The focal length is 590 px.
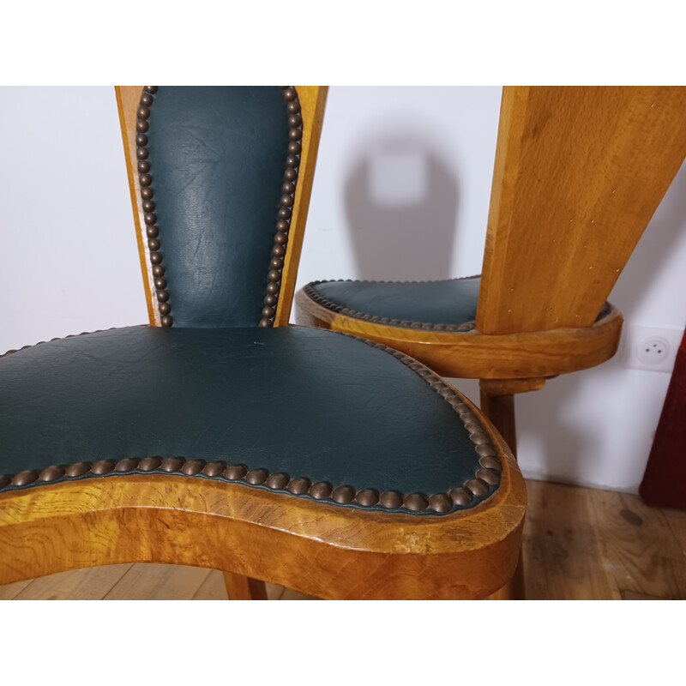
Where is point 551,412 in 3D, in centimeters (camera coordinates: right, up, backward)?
(46, -15, -130)

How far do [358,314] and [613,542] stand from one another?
80 centimetres

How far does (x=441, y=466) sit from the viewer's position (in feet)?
1.26

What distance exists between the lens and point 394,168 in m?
1.21

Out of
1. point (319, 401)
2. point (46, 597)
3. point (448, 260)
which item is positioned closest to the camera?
point (319, 401)

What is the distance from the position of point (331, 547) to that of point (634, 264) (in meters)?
1.01

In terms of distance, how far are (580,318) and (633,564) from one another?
684 mm

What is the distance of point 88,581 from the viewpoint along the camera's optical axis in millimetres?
1029

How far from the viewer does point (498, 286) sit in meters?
0.58

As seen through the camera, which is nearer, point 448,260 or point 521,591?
point 521,591

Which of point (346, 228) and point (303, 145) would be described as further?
point (346, 228)

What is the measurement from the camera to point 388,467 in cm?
38

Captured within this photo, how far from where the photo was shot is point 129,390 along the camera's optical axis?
45cm

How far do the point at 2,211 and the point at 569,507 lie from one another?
155cm

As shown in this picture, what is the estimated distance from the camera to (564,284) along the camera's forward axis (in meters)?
0.60

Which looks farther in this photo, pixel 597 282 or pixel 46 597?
pixel 46 597

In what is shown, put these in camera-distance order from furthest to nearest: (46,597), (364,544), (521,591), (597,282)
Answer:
(46,597), (521,591), (597,282), (364,544)

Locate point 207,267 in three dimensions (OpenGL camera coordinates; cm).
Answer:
(-15, 8, -65)

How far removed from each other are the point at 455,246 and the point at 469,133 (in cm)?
22

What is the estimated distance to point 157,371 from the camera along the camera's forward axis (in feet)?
1.59

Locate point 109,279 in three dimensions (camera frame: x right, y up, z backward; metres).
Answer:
(-0.60, 0.16, -1.52)

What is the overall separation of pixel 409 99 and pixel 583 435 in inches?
31.6

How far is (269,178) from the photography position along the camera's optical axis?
65cm
